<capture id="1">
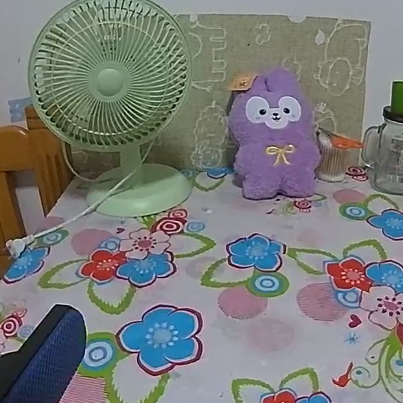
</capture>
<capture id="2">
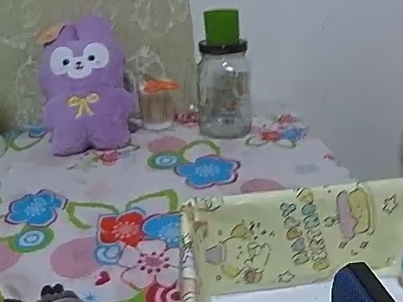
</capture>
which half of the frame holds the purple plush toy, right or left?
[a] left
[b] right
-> a
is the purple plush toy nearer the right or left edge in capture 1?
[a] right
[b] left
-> a
